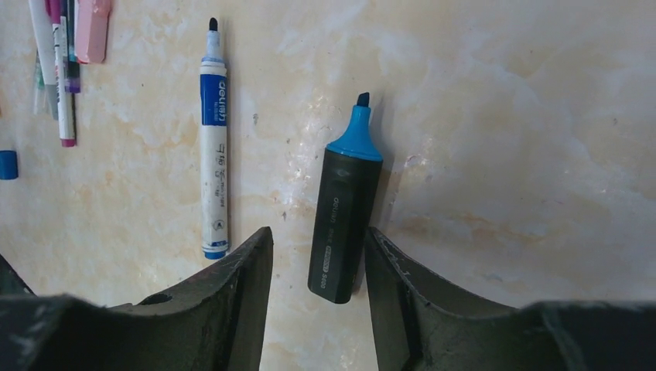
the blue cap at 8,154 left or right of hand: left
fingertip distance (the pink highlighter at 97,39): 233 millimeters
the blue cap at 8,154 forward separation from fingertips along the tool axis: 181 millimeters
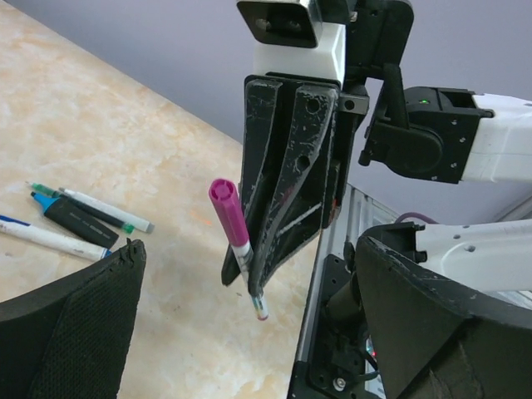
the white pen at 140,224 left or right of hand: left
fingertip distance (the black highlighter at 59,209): 297 millimeters
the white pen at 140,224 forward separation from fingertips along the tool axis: 163 millimeters
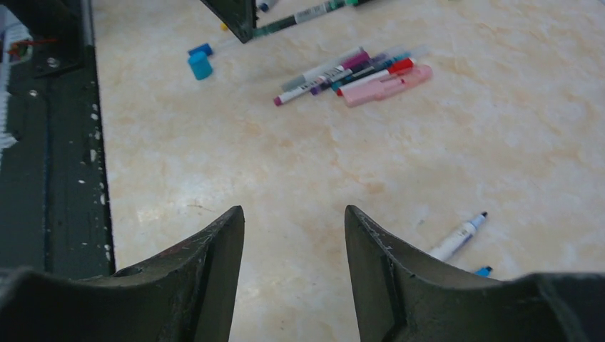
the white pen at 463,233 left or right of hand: right
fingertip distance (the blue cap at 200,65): 325 millimeters
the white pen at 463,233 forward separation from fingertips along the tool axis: 65 millimeters
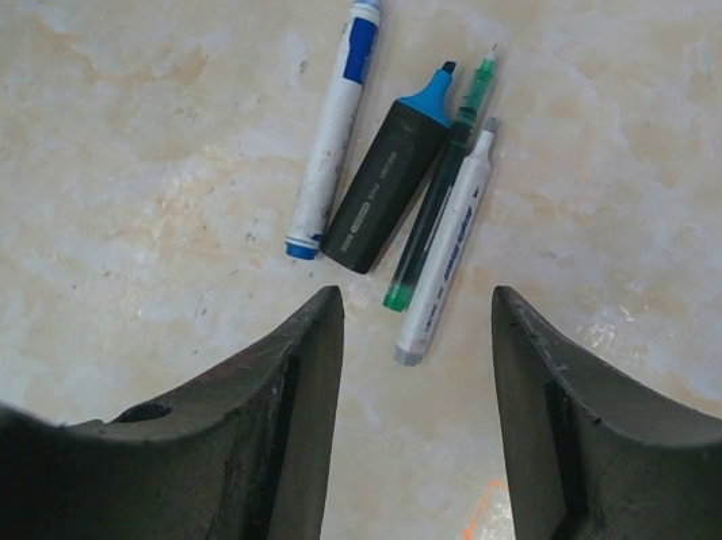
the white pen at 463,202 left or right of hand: right
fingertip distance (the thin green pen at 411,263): 104 millimeters
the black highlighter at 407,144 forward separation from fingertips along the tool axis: 104 millimeters
